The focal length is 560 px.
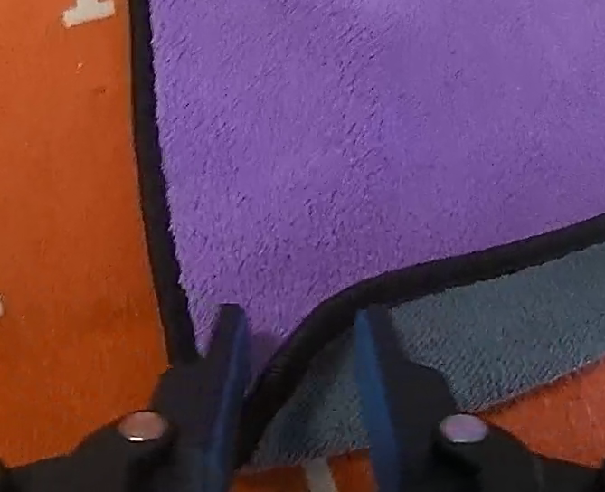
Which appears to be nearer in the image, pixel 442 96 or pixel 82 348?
pixel 82 348

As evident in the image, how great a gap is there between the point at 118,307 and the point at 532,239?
113 mm

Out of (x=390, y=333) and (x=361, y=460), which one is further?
(x=361, y=460)

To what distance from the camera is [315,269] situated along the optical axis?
14.2 centimetres

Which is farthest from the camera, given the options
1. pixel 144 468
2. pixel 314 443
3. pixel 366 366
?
pixel 314 443

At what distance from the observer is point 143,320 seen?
0.459 ft

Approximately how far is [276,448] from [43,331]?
67mm

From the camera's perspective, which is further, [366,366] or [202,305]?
[202,305]

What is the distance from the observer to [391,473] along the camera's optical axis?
0.260 feet

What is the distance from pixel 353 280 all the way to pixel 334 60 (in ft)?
0.209

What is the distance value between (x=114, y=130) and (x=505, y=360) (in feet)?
0.409

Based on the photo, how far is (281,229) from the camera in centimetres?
14.3

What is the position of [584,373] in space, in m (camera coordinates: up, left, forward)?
(-0.040, -0.084, 0.150)

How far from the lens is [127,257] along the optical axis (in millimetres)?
143

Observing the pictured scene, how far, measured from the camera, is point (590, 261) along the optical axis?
14.6 centimetres

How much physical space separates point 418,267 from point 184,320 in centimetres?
6.1

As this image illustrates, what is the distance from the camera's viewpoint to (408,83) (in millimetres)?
156

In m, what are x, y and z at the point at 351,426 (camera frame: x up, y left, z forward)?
(-0.045, -0.012, 0.134)

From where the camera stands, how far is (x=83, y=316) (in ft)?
0.453

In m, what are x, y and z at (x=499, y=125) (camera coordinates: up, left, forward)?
(0.035, -0.059, 0.157)

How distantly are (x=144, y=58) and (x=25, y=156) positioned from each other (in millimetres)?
45

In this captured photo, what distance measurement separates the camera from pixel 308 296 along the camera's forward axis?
14.0 cm

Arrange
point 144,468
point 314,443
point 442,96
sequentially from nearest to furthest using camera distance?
point 144,468 → point 314,443 → point 442,96
